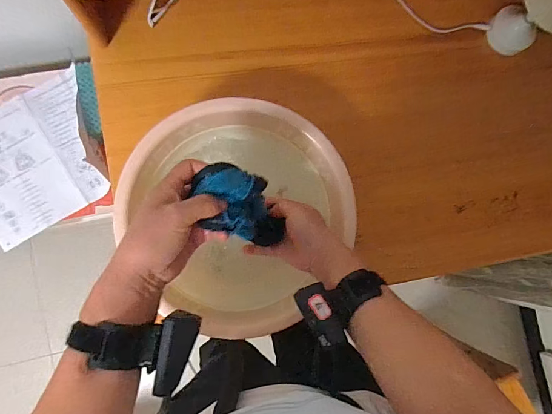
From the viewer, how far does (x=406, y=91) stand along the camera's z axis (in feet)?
2.190

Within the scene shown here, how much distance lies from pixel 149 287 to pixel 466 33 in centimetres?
69.0

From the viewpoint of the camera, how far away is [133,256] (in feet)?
1.003

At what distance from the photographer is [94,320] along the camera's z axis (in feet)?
0.966

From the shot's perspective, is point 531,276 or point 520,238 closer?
point 520,238

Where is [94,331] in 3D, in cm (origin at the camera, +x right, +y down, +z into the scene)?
(-14.7, 10.1, 29.2)

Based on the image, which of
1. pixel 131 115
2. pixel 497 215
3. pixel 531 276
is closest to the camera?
pixel 131 115

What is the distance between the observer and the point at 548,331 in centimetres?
129.7

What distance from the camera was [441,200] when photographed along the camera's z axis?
64.1cm

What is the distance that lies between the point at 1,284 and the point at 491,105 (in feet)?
5.708

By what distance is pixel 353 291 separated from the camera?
1.305 feet

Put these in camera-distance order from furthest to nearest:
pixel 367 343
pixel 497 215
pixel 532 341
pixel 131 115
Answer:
pixel 532 341 > pixel 497 215 > pixel 131 115 > pixel 367 343

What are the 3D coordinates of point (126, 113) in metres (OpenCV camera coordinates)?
(-0.244, -0.153, 0.587)

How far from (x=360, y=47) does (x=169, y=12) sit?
341 mm

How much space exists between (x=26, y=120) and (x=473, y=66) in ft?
3.042

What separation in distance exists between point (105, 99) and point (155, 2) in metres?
0.176

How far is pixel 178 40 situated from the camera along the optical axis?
0.601m

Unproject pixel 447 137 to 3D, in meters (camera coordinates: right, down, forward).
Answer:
(0.308, -0.125, 0.648)

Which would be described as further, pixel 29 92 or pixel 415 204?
pixel 29 92

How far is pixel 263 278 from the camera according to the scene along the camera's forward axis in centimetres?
56.6

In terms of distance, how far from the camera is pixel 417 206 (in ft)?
2.108

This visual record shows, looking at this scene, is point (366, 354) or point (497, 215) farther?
point (497, 215)

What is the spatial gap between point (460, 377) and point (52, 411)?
1.081 feet
